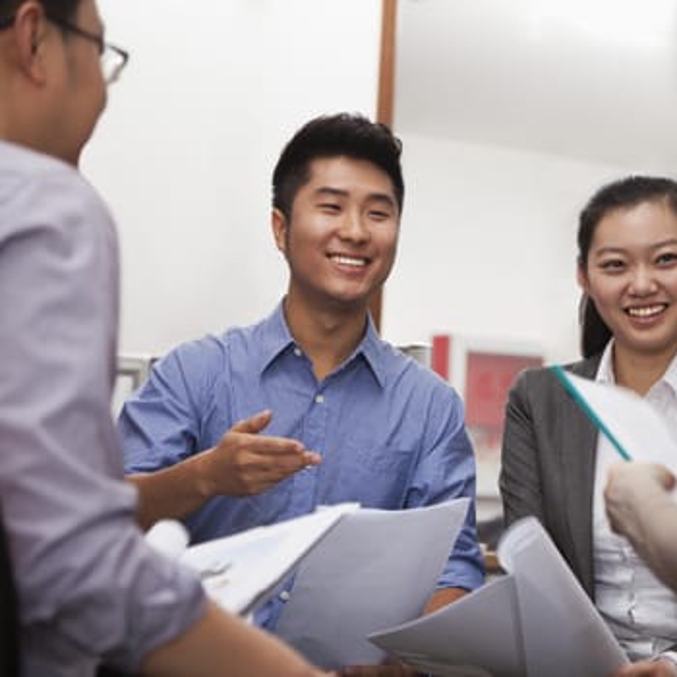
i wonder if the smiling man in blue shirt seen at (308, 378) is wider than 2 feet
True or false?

False

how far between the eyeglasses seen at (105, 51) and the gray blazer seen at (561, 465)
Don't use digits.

Three feet

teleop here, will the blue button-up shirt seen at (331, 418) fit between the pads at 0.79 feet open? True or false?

False

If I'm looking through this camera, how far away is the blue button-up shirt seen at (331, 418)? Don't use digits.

Eight feet

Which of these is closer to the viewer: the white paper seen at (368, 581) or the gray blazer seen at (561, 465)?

The white paper

